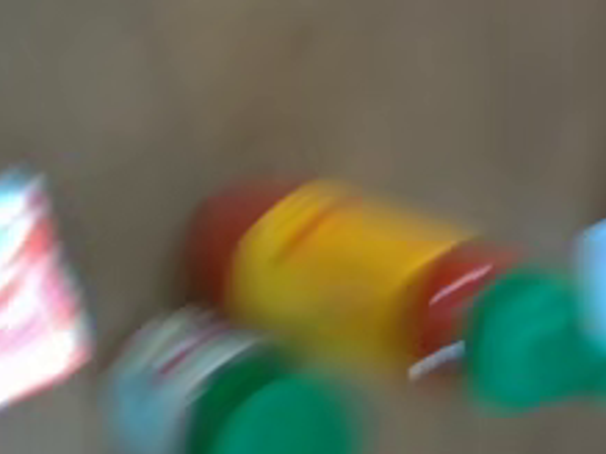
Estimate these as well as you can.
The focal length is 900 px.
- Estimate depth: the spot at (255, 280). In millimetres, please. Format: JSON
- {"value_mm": 331}
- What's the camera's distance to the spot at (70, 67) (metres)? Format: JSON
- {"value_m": 0.330}
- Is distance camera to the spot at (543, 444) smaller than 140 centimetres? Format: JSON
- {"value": true}
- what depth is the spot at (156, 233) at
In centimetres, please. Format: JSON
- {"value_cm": 36.4}
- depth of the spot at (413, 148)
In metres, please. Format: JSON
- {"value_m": 0.448}
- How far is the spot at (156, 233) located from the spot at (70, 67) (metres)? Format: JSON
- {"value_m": 0.076}
